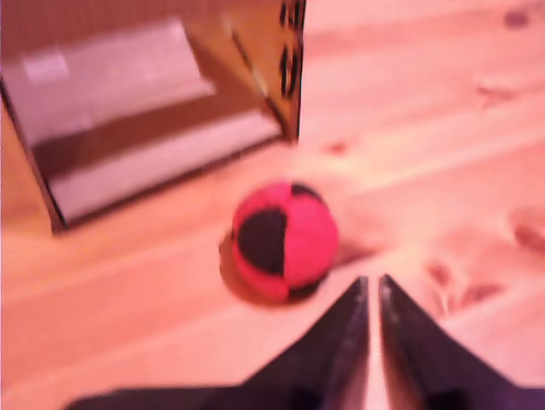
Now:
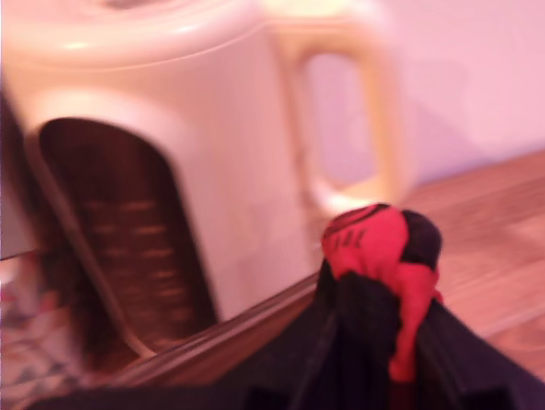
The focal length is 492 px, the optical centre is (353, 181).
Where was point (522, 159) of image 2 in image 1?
out of view
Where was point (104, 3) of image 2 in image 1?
out of view
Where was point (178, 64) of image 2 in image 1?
out of view
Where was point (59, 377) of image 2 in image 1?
out of view
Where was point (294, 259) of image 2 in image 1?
out of view
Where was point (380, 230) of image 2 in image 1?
moved
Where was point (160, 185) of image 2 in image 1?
out of view
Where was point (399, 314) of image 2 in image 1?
on the gripper
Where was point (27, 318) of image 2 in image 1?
out of view
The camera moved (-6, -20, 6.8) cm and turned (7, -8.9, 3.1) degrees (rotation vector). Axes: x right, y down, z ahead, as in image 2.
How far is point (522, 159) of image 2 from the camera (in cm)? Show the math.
Match in image 1: out of view, so can't triangulate
Depth by eye ≈ 55.5 cm
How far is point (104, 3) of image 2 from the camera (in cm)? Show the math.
Match in image 1: out of view, so can't triangulate
Depth by eye ≈ 23.2 cm
